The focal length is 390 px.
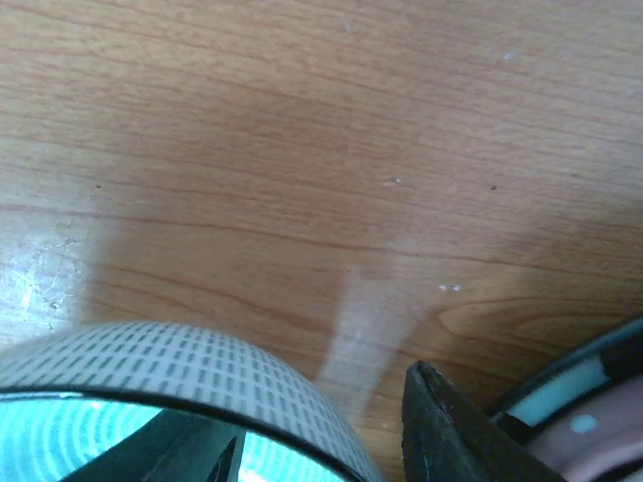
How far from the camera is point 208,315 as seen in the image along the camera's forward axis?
114mm

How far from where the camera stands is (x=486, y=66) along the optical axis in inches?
3.70

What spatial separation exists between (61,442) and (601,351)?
156mm

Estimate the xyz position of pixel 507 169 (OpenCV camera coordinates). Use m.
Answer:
(0.050, -0.019, 0.104)

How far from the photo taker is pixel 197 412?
0.206 feet

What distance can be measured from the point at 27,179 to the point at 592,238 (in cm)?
15.3

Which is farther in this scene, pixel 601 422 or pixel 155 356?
pixel 601 422

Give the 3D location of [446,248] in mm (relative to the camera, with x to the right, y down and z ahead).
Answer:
(36, 3, 112)

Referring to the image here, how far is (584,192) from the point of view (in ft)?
0.356

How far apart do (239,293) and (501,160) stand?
80 mm

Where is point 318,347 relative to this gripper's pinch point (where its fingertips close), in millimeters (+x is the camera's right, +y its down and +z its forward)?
(-2, 1, 25)

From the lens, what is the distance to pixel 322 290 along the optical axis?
114mm

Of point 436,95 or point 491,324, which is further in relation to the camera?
point 491,324

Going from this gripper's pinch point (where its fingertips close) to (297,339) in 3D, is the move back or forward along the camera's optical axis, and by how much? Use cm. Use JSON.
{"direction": "forward", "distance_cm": 2.4}

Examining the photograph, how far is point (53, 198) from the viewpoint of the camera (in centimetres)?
9.8

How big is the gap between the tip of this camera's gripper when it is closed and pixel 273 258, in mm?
33

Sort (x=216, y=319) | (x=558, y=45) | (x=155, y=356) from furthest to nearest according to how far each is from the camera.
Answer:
(x=216, y=319), (x=558, y=45), (x=155, y=356)

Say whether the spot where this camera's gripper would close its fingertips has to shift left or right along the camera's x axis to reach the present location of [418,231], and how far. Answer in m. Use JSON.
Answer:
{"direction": "right", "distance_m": 0.025}

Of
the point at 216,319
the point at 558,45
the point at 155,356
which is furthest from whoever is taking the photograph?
the point at 216,319

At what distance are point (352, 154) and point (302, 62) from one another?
24 millimetres

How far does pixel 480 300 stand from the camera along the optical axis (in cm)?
11.9

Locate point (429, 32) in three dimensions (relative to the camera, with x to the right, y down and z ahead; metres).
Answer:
(0.025, -0.048, 0.090)

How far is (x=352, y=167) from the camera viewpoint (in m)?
0.101

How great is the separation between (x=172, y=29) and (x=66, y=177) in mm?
44

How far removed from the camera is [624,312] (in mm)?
126

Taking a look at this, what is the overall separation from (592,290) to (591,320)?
12 mm

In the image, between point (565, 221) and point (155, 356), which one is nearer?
point (155, 356)
